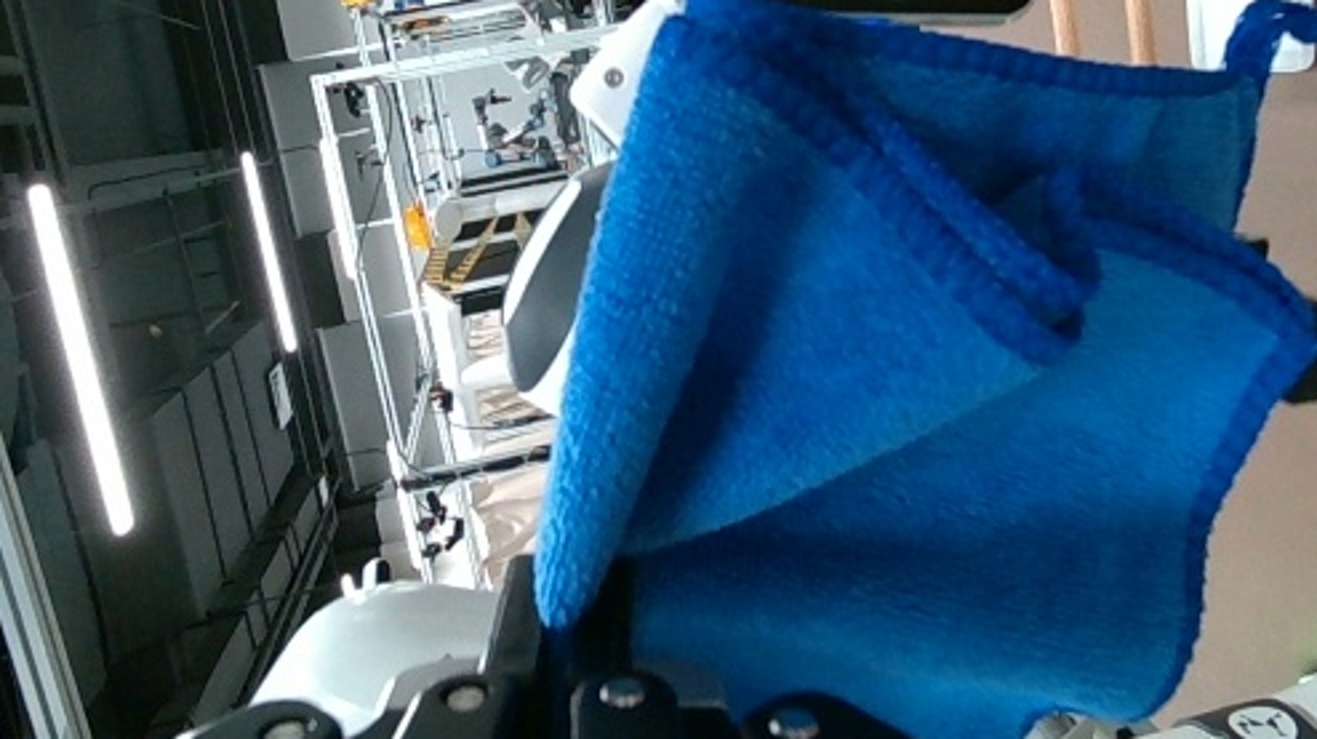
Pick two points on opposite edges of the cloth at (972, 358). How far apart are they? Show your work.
Physical size ~ 9.8 cm
Endpoints: (584, 290), (1267, 411)
Size in the image = sqrt((1267 - 584)**2 + (411 - 290)**2) = 694 px
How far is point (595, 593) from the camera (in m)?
0.14
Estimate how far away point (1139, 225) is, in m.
0.14
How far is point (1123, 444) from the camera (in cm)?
14.8
